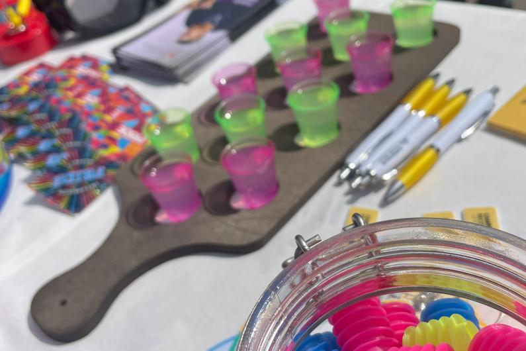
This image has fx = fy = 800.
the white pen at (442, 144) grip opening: 1.2 cm
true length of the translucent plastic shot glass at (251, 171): 5.1 cm
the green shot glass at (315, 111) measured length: 5.1 cm
